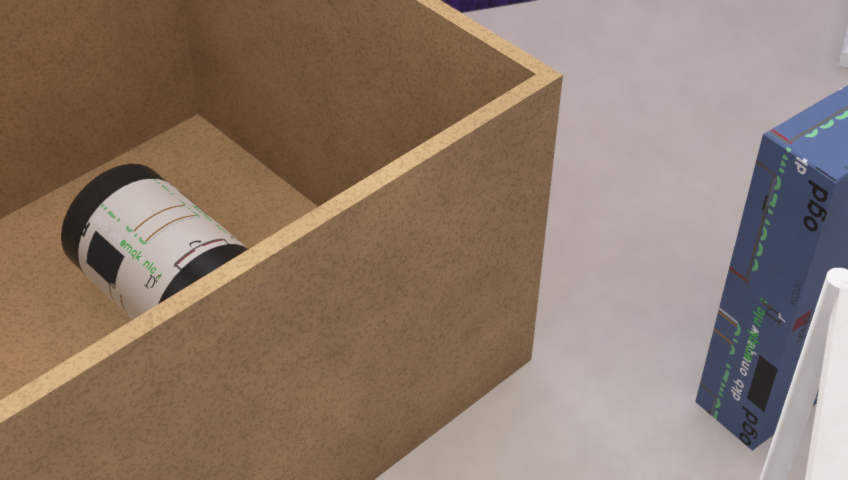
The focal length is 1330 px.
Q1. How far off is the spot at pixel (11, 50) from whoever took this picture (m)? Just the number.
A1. 0.642

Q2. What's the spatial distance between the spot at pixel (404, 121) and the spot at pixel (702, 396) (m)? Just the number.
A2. 0.186

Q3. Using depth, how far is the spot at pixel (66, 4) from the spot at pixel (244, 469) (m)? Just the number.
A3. 0.272

